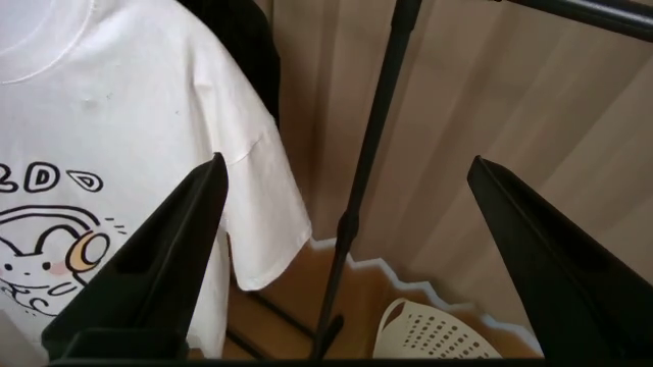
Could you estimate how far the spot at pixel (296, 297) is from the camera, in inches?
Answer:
51.4in or so.
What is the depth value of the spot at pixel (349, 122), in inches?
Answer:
I'd estimate 39.5in.
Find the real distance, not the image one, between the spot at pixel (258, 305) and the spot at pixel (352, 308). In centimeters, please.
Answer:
About 37.1cm apart.
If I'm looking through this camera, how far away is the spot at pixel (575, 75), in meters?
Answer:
Estimated at 0.628m.
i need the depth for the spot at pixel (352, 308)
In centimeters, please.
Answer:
Somewhere near 130.9cm.
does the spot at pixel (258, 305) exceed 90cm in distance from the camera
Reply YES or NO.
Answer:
YES.
